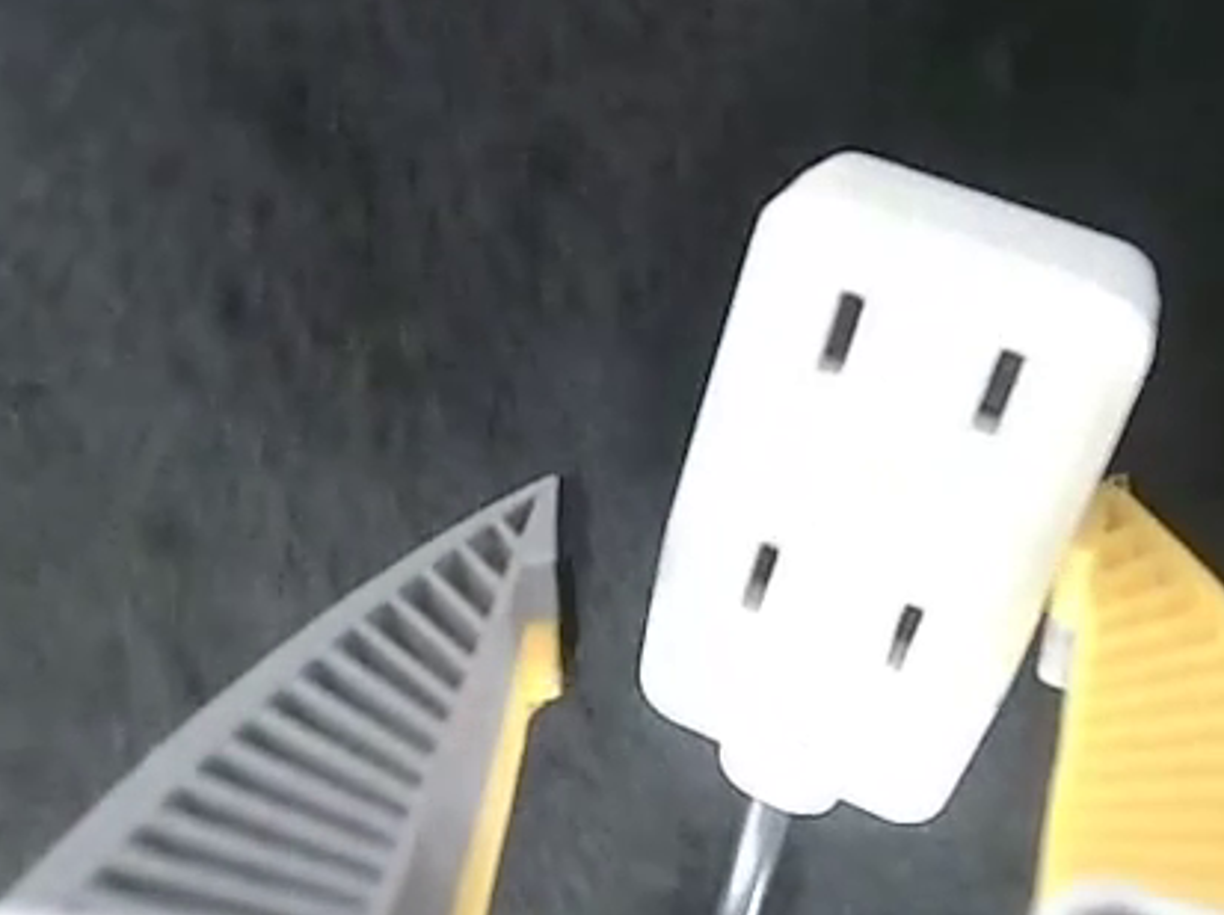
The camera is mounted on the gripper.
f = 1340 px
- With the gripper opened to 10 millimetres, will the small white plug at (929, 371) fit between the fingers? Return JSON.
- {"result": false}
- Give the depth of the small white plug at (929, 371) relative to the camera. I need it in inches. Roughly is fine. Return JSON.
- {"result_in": 4}
